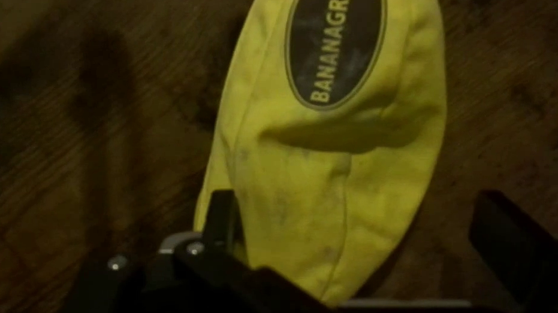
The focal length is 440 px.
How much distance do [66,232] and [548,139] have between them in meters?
0.23

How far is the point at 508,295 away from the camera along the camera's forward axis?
0.22m

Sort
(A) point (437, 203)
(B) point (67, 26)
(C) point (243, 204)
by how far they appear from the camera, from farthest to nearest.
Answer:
1. (A) point (437, 203)
2. (B) point (67, 26)
3. (C) point (243, 204)

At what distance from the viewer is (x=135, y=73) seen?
18.8 centimetres

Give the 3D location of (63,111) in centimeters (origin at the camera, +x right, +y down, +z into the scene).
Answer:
(-9.2, -1.9, 18.8)

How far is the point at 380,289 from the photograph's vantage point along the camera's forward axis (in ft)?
0.71

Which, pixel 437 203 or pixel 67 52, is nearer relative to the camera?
pixel 67 52

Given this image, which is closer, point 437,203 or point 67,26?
point 67,26

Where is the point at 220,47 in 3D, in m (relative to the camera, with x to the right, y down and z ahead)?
(-0.025, -0.047, 0.190)

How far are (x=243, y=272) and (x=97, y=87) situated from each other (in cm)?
12.7

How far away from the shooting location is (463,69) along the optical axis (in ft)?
0.66

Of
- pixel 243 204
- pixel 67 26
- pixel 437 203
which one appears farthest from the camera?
pixel 437 203

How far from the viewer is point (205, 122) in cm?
19.5

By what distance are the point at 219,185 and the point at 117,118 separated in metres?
0.06

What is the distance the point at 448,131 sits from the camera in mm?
206

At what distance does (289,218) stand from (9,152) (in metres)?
0.13

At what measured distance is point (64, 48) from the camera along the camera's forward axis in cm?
18.4

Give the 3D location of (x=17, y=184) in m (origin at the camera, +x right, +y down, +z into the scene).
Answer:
(-0.114, 0.012, 0.191)

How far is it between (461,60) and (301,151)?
0.319 feet

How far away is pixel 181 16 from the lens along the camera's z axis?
0.610 feet

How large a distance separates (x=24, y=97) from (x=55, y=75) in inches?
0.63

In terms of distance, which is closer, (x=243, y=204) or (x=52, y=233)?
(x=243, y=204)

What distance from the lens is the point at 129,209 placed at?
0.648ft
